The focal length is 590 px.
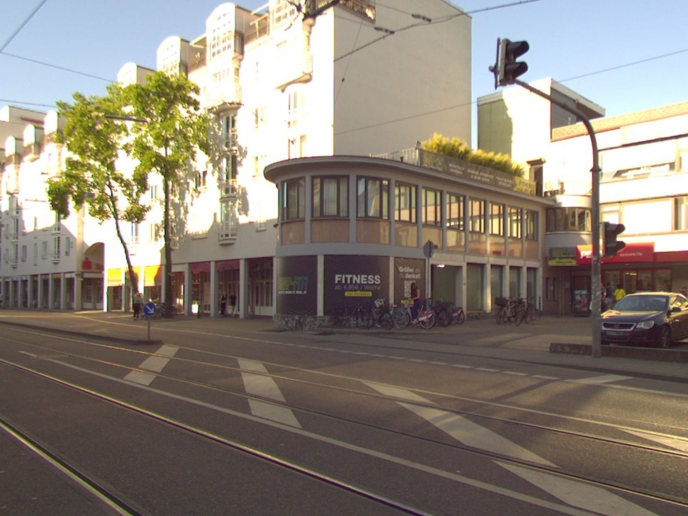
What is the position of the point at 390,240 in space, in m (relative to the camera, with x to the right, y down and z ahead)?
(1.89, -0.70, 23.90)

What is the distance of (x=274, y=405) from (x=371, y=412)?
2.10 m

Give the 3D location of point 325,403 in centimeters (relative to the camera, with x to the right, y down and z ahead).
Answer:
(-38, 301, 1257)

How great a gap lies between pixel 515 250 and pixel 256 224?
47.9 ft

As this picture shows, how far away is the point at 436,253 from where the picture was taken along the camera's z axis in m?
26.1

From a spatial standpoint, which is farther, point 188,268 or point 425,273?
point 188,268

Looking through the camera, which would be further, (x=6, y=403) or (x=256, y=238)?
(x=256, y=238)

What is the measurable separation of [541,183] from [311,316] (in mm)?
19361

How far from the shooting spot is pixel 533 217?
33167mm

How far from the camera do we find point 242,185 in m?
35.8

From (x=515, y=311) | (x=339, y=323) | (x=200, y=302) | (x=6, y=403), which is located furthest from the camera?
(x=200, y=302)

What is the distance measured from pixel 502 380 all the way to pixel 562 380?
86.7 inches

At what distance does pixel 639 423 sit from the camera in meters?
9.99

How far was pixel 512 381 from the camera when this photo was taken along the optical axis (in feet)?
51.0

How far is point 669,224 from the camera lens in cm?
3029

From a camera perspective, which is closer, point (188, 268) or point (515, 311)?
point (515, 311)

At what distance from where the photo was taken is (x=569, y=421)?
402 inches

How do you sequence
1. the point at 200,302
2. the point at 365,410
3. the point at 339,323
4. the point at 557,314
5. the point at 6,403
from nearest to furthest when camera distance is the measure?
the point at 365,410 < the point at 6,403 < the point at 339,323 < the point at 557,314 < the point at 200,302

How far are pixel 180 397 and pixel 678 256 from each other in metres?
26.6

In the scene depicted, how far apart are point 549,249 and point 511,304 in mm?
5993

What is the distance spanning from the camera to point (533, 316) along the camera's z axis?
32.0m

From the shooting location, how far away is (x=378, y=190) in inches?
909

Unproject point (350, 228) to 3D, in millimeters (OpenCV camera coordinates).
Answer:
(280, -1131, 23203)
